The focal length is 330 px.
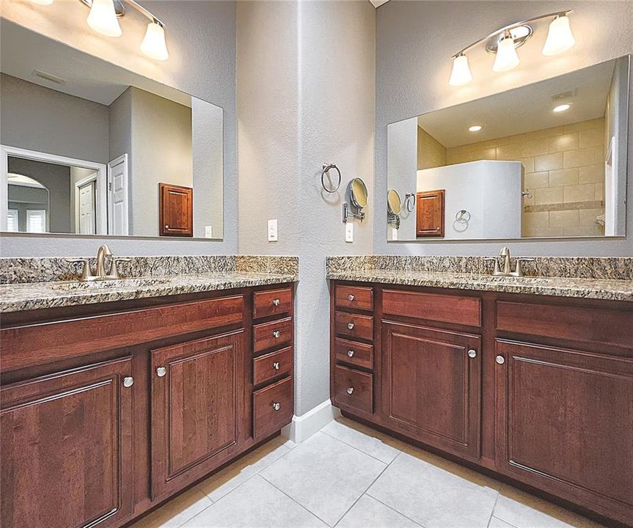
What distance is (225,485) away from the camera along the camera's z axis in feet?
4.85

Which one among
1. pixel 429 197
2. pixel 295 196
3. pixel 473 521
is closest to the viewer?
pixel 473 521

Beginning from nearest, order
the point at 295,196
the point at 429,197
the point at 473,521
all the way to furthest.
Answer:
the point at 473,521
the point at 295,196
the point at 429,197

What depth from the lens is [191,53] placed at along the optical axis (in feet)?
6.07

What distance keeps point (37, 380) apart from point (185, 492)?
2.79 feet

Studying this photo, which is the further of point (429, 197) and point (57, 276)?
point (429, 197)

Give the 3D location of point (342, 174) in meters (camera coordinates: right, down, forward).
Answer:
(0.16, -0.56, 2.08)

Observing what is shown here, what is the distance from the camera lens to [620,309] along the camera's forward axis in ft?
3.72

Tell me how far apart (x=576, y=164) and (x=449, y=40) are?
3.53 ft

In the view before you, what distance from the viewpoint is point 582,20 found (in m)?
1.63

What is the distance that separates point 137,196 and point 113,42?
28.2 inches

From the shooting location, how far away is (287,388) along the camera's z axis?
5.87 ft

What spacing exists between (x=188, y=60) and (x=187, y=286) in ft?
4.50

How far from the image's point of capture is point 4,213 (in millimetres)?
1292

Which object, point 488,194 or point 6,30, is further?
point 488,194

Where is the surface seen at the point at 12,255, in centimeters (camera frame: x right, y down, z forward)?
(-120, -3, 130)

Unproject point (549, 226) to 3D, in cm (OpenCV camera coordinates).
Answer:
(122, -20, 174)

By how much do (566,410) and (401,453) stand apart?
32.0 inches

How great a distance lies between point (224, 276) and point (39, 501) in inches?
40.0

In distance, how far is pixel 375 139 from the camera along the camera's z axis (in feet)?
7.82

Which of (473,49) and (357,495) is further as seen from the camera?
(473,49)

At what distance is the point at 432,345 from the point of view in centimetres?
157

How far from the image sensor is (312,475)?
1.55 meters
